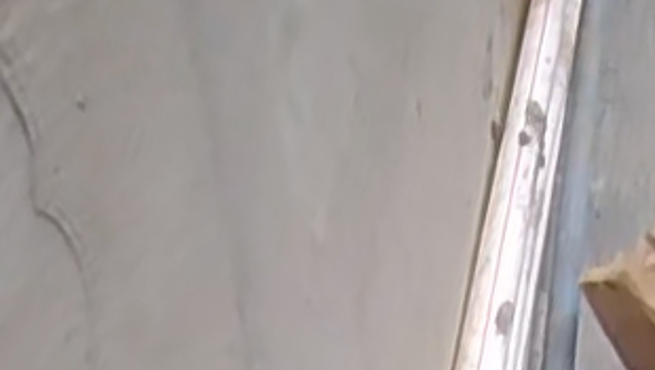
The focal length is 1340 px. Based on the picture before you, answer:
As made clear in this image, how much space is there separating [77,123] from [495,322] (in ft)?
1.671

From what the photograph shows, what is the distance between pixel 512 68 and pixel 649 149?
15.73 inches

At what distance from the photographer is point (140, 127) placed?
20.9cm

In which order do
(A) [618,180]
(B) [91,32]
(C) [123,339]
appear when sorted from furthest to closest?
(A) [618,180] > (C) [123,339] > (B) [91,32]

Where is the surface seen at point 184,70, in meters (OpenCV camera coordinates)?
(-0.024, -0.019, 0.228)

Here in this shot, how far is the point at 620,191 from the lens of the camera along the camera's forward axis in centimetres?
109.5

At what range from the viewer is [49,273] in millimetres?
180

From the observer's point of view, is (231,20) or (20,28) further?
(231,20)

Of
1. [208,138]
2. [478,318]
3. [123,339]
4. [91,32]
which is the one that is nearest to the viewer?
[91,32]

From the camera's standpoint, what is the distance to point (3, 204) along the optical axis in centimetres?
16.4

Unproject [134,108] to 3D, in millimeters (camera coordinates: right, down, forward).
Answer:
(-29, -11, 206)

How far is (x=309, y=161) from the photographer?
13.27 inches

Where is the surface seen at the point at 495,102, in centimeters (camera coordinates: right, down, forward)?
(9.7, -4.8, 77.1)

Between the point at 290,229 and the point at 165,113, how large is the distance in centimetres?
10.7

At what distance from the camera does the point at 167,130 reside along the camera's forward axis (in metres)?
0.221

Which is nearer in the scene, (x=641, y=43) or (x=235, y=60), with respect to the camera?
(x=235, y=60)

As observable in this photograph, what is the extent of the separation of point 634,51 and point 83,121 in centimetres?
101.6

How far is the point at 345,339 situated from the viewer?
41.8cm

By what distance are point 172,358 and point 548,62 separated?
64.5 cm

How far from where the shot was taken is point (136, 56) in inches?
8.08

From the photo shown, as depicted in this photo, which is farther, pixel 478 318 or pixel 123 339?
pixel 478 318

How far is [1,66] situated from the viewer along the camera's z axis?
15.9 centimetres

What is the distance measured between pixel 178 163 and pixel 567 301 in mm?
586
